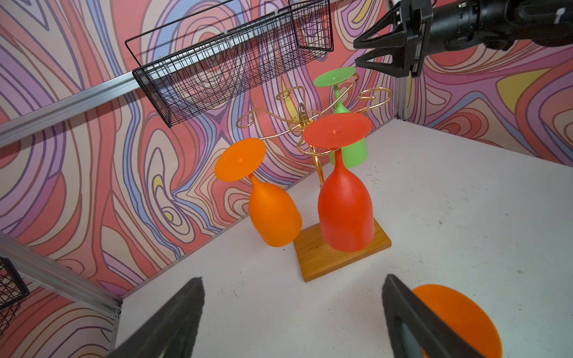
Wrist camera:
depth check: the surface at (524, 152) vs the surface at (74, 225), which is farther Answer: The surface at (524, 152), it's more distant.
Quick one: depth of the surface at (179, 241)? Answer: 63.9 cm, roughly.
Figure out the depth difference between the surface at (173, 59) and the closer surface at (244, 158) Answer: 14.5 cm behind.
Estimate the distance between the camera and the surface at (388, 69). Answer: The surface at (388, 69) sits about 33.9 cm away.
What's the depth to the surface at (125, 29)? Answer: 40.8 cm.
